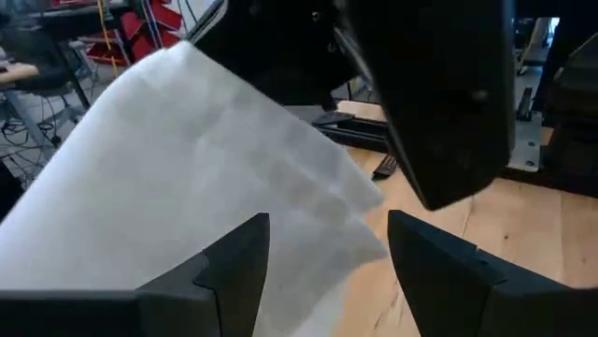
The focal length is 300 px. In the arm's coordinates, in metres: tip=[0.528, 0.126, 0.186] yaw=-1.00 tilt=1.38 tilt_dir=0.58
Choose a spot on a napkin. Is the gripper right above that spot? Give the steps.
Napkin: pixel (187, 160)
Going straight down, the gripper lands: below the picture
Offset right in the picture ≈ -0.048 m
Offset up in the picture ≈ 0.010 m
Picture right, in the arm's axes = (cos(yaw), sin(yaw)) = (cos(-1.00), sin(-1.00)) = (0.540, -0.841)
Picture up, in the arm's axes = (-sin(yaw), cos(yaw)) = (0.841, 0.540)
Move = offset right * picture right + offset up * picture up = -0.048 * (0.540, -0.841) + 0.010 * (0.841, 0.540) = (-0.018, 0.046) m
Target = tip + move = (0.528, 0.126) + (-0.018, 0.046) = (0.510, 0.172) m
Distance to move = sqrt((-0.018)^2 + 0.046^2) = 0.049 m
Lined up (within 0.02 m)? 0.049 >= 0.02, so no
